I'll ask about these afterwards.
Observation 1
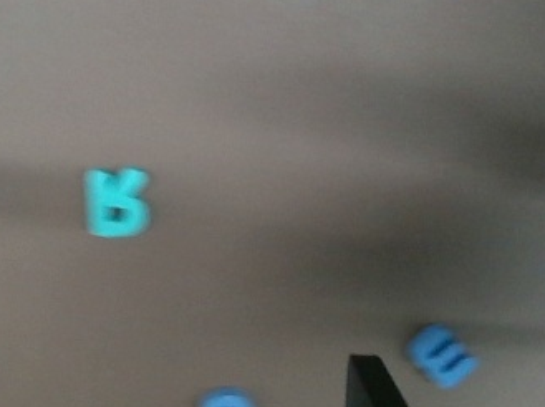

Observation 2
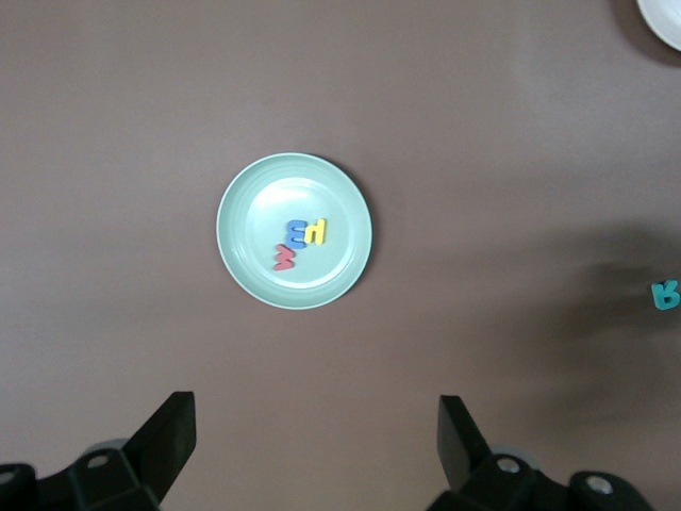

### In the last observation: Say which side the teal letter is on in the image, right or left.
right

